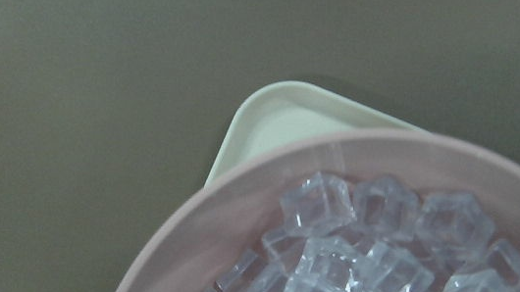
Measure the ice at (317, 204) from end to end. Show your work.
Real size ≈ 3.1 cm
Opposite edges: (284, 221), (348, 190)
Apparent size = sqrt((348 - 284)^2 + (221 - 190)^2) = 71 px
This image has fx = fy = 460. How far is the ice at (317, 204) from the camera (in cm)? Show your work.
Depth = focal length * real size / apparent size = 460 * 3.1 / 71 = 20.1 cm
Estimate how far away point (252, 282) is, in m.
0.208
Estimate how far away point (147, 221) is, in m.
0.255
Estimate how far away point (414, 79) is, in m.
0.266
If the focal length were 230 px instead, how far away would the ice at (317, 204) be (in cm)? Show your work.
Depth = focal length * real size / apparent size = 230 * 3.1 / 71 = 10.0 cm
